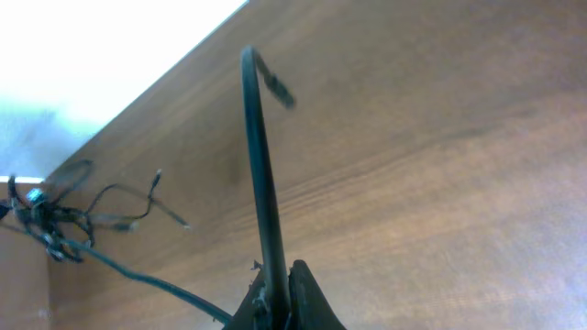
Q: The point at 466,316 and the point at 238,18: which one is nearer to the camera?
A: point at 466,316
Q: distance from camera to the point at 470,123 in centimeters? Number only.
A: 36.1
Q: Do you think the point at 98,258 or the point at 481,302 is closer to the camera?
A: point at 481,302
Q: Tell me if the point at 338,275 is farther away than the point at 87,269. Answer yes or no.
A: no
Q: Give an estimate of the distance between the point at 470,123 and the point at 481,302. (in centimeters) Number only.
A: 20.9
